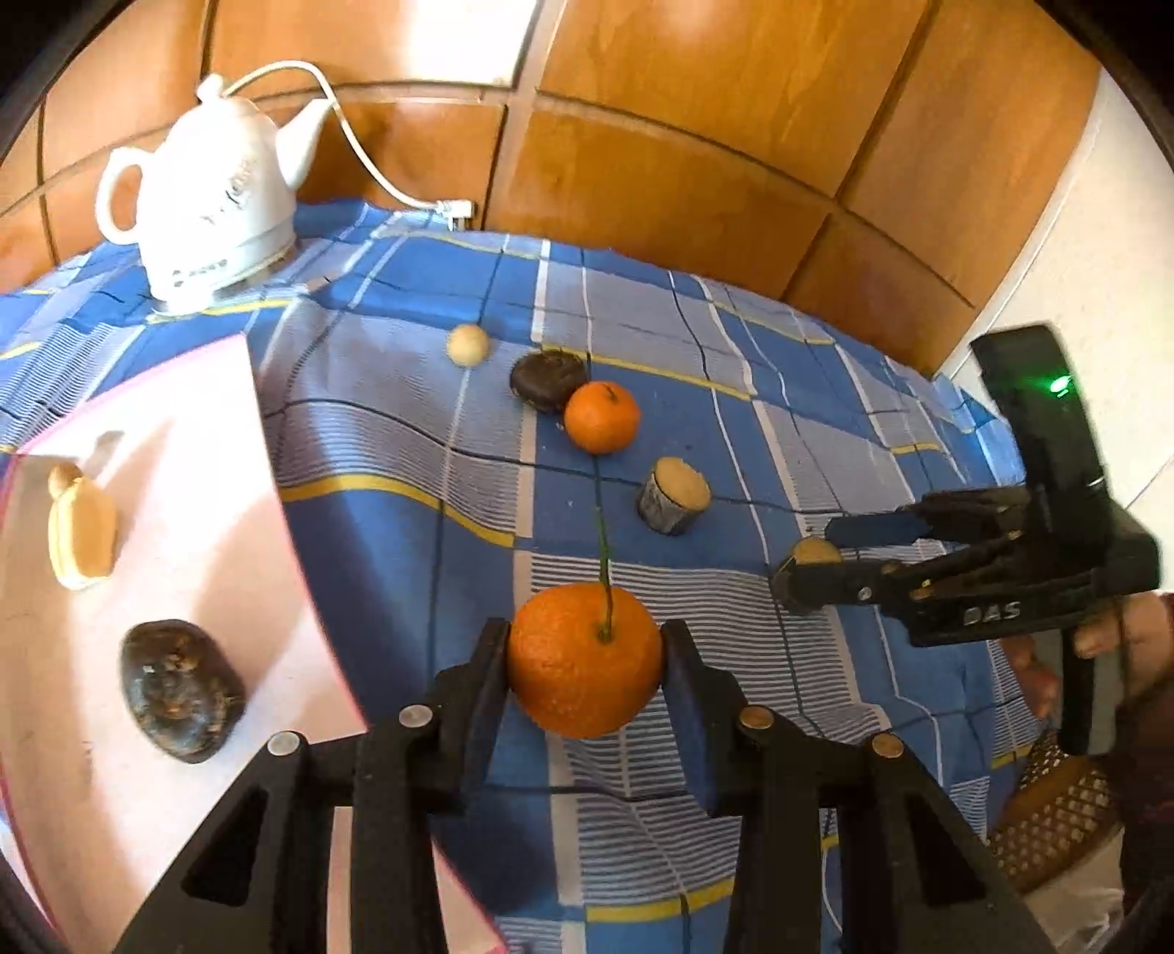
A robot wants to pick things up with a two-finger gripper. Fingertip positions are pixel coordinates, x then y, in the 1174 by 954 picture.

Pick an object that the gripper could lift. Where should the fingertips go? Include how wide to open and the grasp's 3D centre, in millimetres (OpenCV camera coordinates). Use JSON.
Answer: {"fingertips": [[426, 344], [511, 364]], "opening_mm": 55, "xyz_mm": [-70, -95, 256]}

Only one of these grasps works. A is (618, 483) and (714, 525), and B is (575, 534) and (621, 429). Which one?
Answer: A

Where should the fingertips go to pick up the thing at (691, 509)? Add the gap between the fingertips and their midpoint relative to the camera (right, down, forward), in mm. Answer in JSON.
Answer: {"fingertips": [[624, 473], [711, 535]], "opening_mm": 55, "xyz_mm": [43, -4, 227]}

